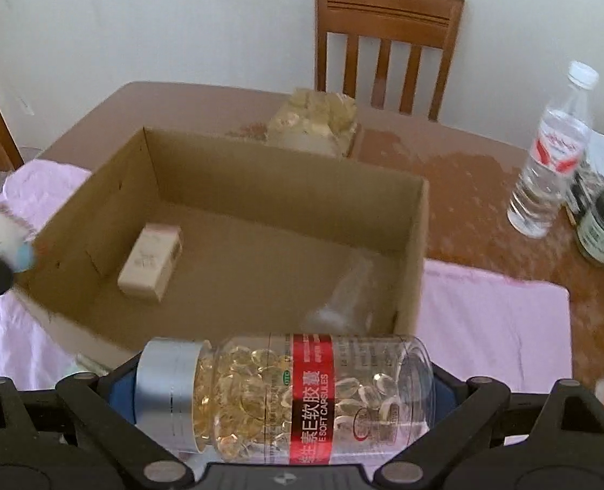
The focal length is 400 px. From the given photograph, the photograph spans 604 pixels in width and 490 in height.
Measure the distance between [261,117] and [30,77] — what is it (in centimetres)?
146.0

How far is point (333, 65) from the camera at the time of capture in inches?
40.54

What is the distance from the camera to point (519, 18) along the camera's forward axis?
81.5 centimetres

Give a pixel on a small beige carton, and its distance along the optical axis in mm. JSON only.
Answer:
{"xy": [151, 269], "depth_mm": 355}

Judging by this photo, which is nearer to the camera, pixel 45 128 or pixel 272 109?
pixel 272 109

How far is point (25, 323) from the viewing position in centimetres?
32.8

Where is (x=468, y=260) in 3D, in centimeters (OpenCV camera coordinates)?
(18.2, 1.5, 40.9)

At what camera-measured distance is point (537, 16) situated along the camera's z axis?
79.1cm

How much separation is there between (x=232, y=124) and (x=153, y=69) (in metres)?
0.884

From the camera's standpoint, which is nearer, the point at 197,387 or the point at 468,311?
the point at 197,387

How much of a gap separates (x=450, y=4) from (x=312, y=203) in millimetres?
816

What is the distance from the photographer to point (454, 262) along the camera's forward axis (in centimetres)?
40.7

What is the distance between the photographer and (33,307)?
0.784 feet

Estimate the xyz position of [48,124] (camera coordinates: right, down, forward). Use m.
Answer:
(-1.169, -0.579, 1.533)

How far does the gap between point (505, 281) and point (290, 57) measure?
3.139 feet

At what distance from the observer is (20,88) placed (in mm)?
1402

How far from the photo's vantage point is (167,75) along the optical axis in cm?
123.5

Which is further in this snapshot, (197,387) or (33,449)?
(197,387)
